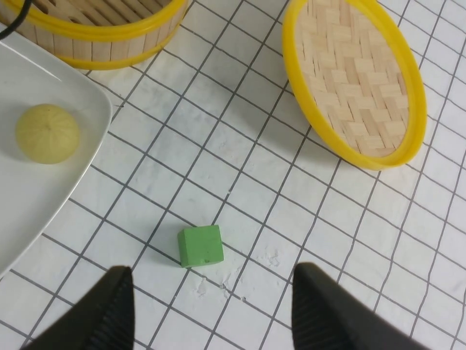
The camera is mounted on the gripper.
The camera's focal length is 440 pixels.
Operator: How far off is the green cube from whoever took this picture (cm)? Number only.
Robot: 40.5
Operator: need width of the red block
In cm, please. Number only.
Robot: not in frame
